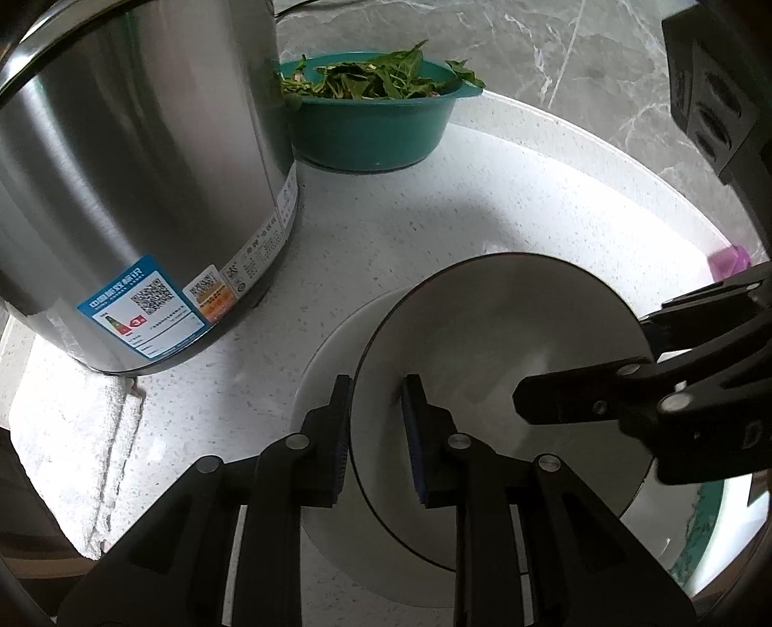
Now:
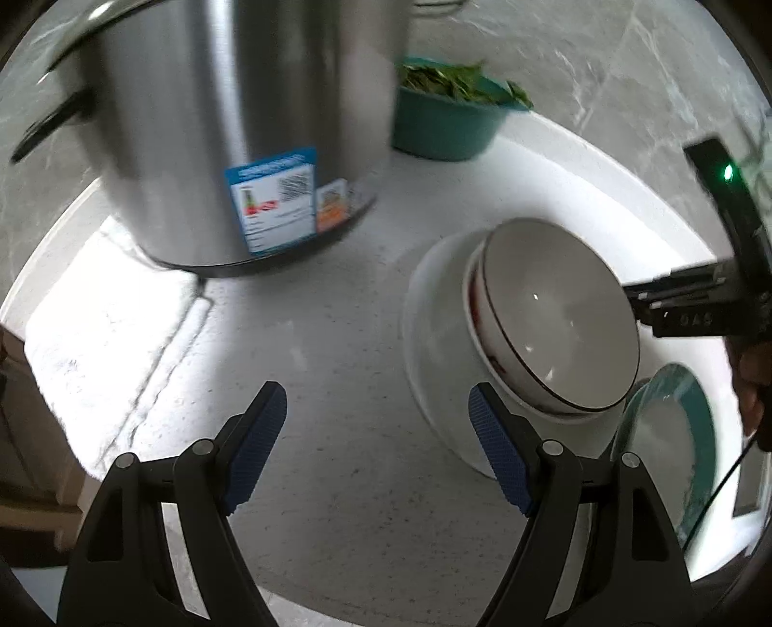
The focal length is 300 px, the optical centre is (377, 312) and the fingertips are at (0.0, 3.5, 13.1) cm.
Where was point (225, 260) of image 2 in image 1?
[134, 366]
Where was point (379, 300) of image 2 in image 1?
[300, 378]
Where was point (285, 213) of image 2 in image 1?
[159, 322]
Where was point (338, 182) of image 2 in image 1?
[207, 270]
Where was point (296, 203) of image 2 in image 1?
[165, 310]
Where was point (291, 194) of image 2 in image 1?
[153, 304]
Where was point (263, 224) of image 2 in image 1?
[142, 336]
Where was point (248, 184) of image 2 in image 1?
[104, 311]
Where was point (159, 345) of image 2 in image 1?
[105, 447]
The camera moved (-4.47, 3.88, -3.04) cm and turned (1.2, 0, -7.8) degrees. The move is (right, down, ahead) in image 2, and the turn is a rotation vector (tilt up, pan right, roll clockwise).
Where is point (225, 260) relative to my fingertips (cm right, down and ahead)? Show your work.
Match in image 1: (134, 366)
Lens distortion: too large to triangulate
Estimated depth ~ 14.5 cm
Right of the camera ~ -8.2 cm
Down from the camera ~ -2.8 cm
Offset = (right, down, depth) - fingertips = (-8.2, -2.8, 14.5) - (0.0, 3.5, 13.1) = (-8.2, -6.3, 1.4) cm
Between the fingers? no
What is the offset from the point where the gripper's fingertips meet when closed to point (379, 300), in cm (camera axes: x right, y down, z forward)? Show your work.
Match in image 1: (300, 378)
Lens distortion: small
Without the rotation = (300, 378) rotated by (-1.2, 0, 7.8) degrees = (291, 373)
Disparity in x = 291 - 379 = -88 px
Pixels from centre = 291 - 377 = -86 px
Depth = (focal length * move right - pixels from centre * move ahead) / disparity = (300 * (-4.47) - (-86) * (-3.04)) / (-88) = (-1341 - 261.44) / (-88) = -1602.44 / (-88) = 18.2 cm
Right of the camera = (x - centre x) * depth / focal length = (379 - 377) * 18.2 / 300 = 0.1 cm
Down from the camera = (y - centre y) * depth / focal length = (300 - 312) * 18.2 / 300 = -0.7 cm
Offset = (right, down, depth) - fingertips = (0.1, -0.7, 18.2) - (0.0, 3.5, 13.1) = (0.1, -4.2, 5.1) cm
Between the fingers? no
